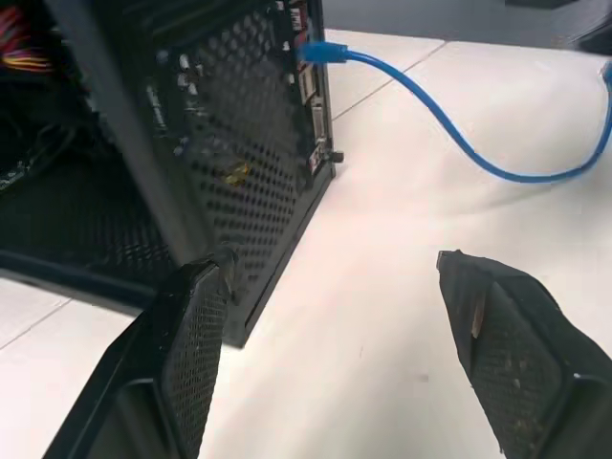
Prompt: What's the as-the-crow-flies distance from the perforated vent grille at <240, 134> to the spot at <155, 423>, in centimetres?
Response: Roughly 14.7cm

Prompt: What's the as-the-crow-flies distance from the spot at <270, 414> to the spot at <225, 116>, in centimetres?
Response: Roughly 15.1cm

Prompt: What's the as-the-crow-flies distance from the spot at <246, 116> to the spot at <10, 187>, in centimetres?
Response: Roughly 31.2cm

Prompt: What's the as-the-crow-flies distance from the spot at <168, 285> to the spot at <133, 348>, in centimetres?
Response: Roughly 1.7cm

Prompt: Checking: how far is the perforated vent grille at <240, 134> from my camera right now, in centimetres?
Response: Roughly 18.4cm

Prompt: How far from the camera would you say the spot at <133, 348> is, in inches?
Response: Roughly 2.5in

